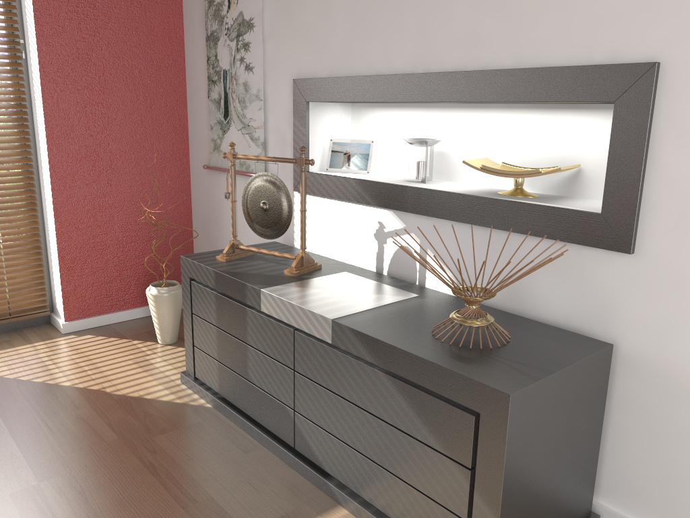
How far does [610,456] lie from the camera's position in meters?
1.82

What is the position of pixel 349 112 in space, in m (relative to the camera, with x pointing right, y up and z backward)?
(0.02, 0.70, -2.84)

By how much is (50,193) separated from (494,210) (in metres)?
2.40

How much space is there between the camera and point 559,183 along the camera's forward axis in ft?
6.83

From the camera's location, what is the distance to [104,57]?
10.5ft

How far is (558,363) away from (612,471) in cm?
53

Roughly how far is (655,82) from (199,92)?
254cm

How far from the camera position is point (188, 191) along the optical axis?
3.67 metres

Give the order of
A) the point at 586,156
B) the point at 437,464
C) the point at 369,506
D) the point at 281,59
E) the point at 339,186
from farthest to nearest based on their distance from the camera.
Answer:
1. the point at 281,59
2. the point at 339,186
3. the point at 586,156
4. the point at 369,506
5. the point at 437,464

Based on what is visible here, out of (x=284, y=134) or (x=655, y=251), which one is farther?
(x=284, y=134)

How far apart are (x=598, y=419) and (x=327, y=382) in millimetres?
810

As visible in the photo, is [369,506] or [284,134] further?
[284,134]

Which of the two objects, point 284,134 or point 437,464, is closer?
point 437,464

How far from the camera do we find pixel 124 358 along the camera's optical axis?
3023 millimetres

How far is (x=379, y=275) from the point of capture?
2358mm

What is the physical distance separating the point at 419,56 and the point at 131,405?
6.03 feet

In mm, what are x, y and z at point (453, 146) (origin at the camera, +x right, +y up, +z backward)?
(439, 455, -2410)

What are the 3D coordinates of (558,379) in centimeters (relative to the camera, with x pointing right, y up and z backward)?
(54, -30, -151)

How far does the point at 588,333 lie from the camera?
181cm

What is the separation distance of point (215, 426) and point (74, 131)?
1.81 meters

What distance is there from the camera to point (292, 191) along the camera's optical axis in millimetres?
2874

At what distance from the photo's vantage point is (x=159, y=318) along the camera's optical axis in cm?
314

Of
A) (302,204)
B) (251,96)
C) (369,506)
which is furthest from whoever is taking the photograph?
(251,96)
